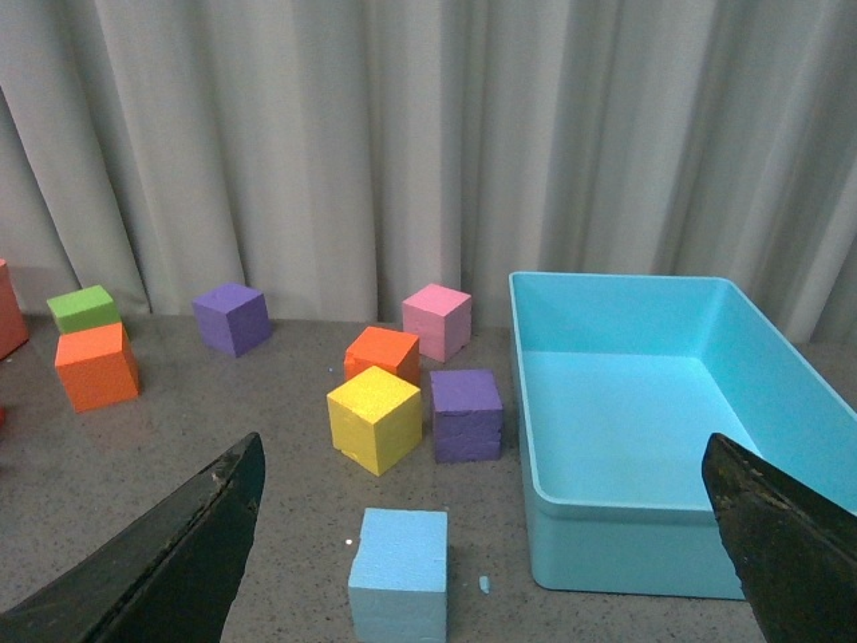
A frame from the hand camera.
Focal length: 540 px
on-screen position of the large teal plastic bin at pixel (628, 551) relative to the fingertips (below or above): Below.
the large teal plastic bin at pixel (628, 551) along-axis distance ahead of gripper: 14 cm.
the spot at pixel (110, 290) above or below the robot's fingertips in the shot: Above.
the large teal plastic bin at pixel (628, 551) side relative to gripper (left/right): Right.
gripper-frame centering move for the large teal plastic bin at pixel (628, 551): Right: 12 cm and down: 22 cm.
